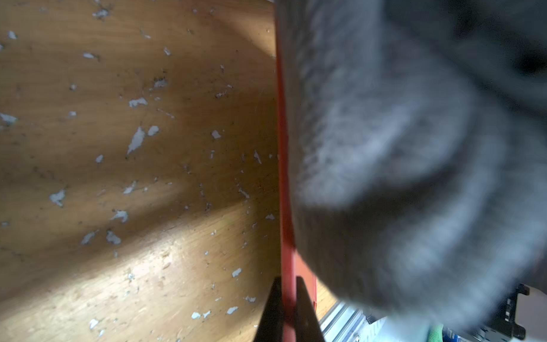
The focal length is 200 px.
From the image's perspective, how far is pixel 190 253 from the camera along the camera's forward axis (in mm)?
141

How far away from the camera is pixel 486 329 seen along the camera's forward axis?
226 mm

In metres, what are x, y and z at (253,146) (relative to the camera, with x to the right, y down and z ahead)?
(-0.015, -0.018, 0.163)

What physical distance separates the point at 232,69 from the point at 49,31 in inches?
3.44

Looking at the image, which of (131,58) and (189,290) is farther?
(189,290)

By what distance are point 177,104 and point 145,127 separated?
0.022m

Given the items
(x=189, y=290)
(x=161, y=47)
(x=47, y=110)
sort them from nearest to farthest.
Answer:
(x=47, y=110), (x=161, y=47), (x=189, y=290)

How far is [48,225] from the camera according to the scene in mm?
100

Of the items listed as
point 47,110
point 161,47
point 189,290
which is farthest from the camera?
point 189,290

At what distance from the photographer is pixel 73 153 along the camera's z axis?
103mm

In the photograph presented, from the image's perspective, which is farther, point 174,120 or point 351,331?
point 351,331

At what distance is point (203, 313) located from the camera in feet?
0.494

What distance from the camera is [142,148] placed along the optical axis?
0.119m

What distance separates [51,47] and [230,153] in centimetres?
9.6

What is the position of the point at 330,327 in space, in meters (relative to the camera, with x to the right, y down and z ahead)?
(0.075, 0.190, 0.254)

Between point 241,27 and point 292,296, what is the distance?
162 mm

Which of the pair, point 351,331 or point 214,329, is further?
point 351,331

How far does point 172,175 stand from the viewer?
12.9 cm

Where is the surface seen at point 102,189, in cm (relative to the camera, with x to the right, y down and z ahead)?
(-9.0, 0.9, 11.0)

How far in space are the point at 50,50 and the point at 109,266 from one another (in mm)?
102

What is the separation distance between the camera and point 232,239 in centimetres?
15.9

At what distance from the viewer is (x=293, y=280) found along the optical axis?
0.075 meters

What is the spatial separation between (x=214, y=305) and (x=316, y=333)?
119mm
